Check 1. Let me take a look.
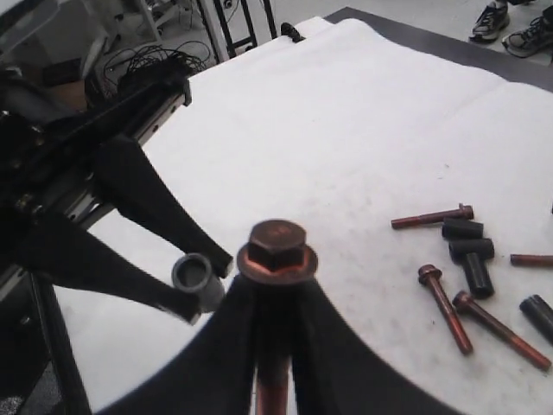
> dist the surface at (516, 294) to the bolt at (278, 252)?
0.32 m.
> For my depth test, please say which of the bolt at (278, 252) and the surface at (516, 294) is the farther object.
The surface at (516, 294).
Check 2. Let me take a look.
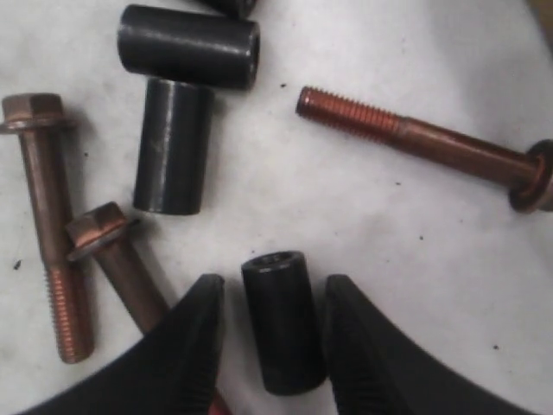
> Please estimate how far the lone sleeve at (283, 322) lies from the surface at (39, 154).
0.08 m.
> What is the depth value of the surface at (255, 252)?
0.12 m.
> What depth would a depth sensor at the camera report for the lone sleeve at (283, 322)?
0.11 m.
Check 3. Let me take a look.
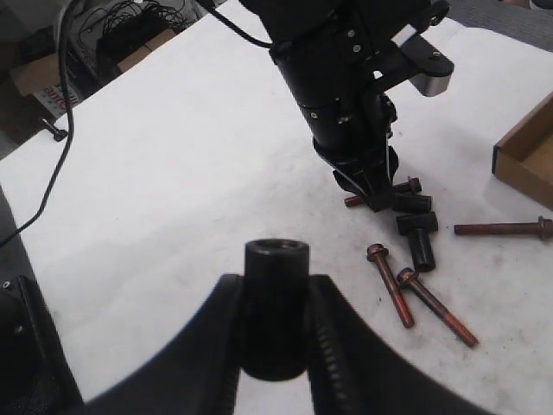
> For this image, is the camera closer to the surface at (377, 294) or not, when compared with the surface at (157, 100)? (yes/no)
Yes.
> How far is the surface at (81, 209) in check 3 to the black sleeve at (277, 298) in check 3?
0.52 m.
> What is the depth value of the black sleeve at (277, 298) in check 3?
0.10 m.
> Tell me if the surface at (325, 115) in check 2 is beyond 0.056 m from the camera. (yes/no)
Yes.
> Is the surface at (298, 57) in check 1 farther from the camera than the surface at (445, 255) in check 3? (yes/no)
Yes.
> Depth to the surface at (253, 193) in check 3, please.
0.48 m.
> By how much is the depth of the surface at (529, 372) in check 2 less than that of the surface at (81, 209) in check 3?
0.43 m.
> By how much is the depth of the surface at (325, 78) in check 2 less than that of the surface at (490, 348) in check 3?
0.20 m.
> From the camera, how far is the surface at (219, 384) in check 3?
0.07 m.
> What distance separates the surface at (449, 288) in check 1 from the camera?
0.36 m.
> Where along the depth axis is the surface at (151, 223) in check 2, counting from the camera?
0.12 m.
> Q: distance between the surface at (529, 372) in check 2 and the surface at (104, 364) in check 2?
0.13 m.
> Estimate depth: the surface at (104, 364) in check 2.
0.13 m.
